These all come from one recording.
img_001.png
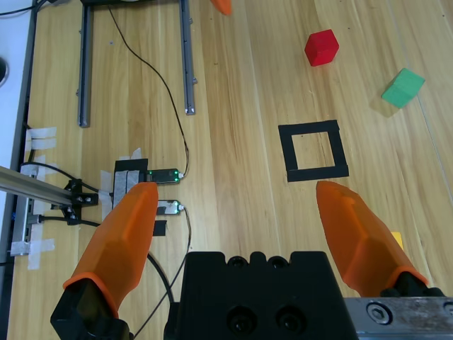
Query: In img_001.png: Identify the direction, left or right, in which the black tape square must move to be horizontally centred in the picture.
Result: left
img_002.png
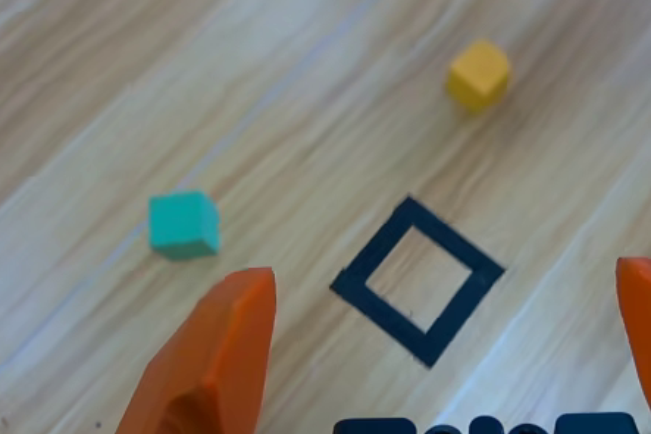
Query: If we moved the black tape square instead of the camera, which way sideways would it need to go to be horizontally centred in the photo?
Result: left
